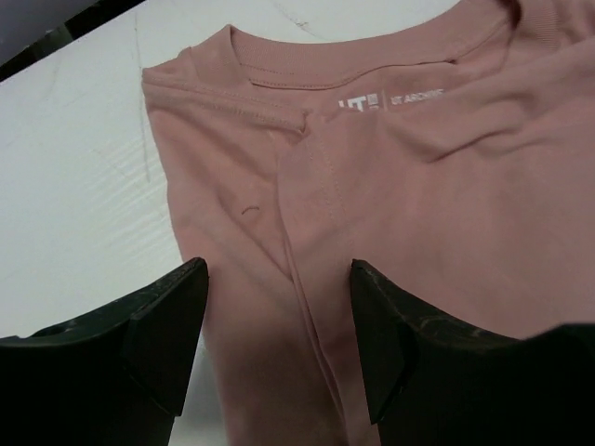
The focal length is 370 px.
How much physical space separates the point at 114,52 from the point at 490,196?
0.678 feet

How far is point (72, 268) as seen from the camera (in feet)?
0.570

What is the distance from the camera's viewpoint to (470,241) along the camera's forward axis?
0.156 m

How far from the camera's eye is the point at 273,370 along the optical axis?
0.484 ft

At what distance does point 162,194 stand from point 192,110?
0.046m

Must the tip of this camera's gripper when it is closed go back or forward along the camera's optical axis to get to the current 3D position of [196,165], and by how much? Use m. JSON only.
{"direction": "forward", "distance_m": 0.028}

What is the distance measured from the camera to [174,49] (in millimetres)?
198

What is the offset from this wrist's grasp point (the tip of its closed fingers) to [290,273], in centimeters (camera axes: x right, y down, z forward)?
(0.5, 0.3, 0.4)

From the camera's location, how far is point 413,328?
0.077 meters

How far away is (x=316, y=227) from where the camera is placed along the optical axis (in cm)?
15.1

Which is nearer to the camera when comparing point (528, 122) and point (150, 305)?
point (150, 305)

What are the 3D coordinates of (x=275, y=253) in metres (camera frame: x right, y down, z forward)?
(-0.006, 0.012, 0.160)

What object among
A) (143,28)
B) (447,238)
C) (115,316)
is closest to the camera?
(115,316)

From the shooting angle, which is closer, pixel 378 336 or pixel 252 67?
pixel 378 336

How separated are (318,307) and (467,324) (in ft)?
0.236

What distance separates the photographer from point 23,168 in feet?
0.611

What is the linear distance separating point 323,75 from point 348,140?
52mm

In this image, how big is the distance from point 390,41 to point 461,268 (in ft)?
0.410

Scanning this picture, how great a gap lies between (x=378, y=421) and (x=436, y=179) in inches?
4.17

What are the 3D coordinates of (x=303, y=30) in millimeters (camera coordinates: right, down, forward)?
(7, -107, 197)

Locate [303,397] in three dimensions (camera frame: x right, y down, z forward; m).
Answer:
(0.005, 0.068, 0.145)

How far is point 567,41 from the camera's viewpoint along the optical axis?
187mm

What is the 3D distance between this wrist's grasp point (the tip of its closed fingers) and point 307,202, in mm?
30

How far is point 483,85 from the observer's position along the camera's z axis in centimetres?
16.3

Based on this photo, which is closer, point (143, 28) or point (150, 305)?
point (150, 305)

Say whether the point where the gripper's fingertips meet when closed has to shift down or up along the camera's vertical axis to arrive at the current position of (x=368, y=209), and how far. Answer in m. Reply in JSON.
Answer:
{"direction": "up", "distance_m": 0.024}

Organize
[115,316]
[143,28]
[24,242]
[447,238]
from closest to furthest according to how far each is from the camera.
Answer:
[115,316], [447,238], [24,242], [143,28]
